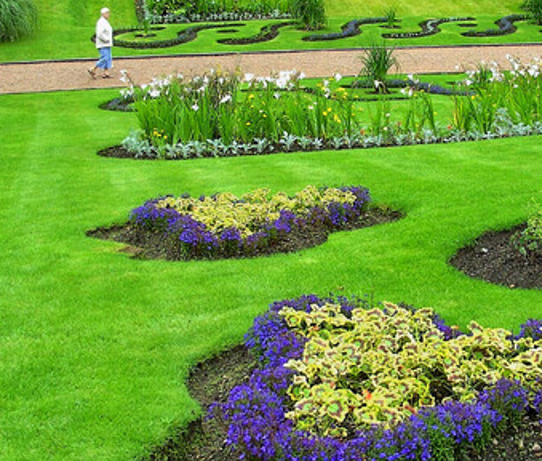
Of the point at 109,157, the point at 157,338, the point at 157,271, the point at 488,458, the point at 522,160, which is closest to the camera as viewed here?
the point at 488,458

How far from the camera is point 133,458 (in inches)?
165

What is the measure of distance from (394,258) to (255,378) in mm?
2185

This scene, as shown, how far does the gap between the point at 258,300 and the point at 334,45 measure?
14.8 metres

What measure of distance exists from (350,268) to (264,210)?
1261mm

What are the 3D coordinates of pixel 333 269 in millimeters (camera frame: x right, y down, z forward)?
(430, 268, 6298)

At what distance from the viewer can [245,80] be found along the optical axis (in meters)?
16.1

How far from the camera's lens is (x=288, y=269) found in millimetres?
6387

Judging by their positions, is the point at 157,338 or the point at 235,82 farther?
the point at 235,82

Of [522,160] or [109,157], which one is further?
[109,157]

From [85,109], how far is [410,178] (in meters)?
8.01

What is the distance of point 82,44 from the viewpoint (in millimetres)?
20998

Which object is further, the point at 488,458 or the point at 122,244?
the point at 122,244

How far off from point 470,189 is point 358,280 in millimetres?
2463

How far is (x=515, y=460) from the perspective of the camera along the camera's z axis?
3.98m

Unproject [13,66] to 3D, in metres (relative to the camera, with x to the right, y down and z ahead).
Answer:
(-5.36, -3.43, 19.38)

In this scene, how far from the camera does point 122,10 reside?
80.2ft

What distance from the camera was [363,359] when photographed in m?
4.48

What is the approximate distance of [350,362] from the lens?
4.48 metres

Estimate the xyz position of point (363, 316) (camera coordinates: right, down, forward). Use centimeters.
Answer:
(50, 46, 497)

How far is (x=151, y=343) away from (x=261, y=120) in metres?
6.05

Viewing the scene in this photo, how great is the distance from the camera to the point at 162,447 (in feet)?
14.2

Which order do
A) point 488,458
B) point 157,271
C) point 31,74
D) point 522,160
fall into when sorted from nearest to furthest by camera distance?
point 488,458
point 157,271
point 522,160
point 31,74
